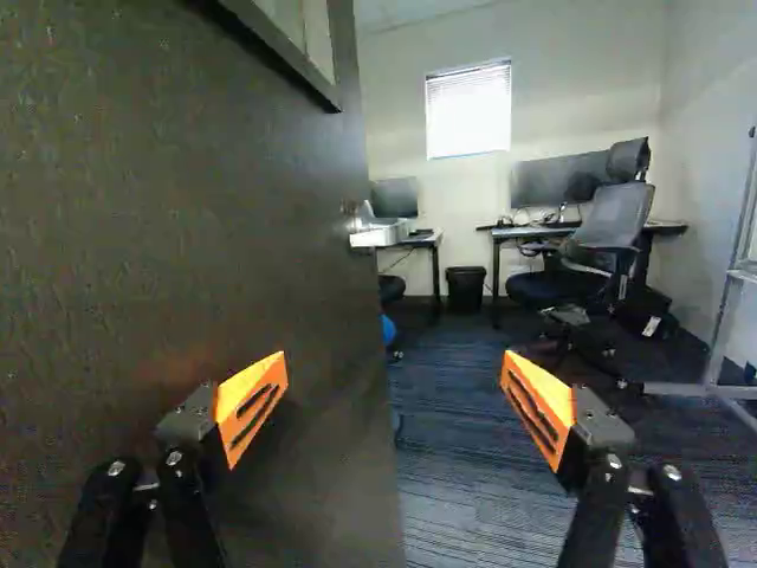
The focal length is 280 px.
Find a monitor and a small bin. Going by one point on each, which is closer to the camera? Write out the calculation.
Monitor: at (544, 181), depth ≈ 228.6 cm
Small bin: at (466, 289), depth ≈ 260.5 cm
Comparison: 228.6 < 260.5
Closer: monitor
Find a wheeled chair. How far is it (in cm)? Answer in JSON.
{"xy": [614, 231], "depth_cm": 145.5}
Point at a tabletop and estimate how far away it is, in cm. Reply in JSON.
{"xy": [670, 230], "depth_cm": 182.7}
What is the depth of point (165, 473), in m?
0.098
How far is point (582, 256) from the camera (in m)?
1.579
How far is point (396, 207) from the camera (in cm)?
265.3
